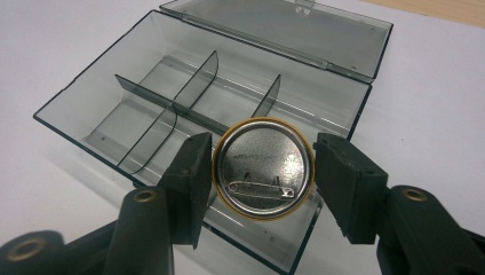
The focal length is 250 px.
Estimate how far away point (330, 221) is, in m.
0.158
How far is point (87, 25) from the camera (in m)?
0.275
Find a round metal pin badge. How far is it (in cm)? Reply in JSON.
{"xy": [263, 163], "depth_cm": 9.3}
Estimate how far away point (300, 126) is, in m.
0.191
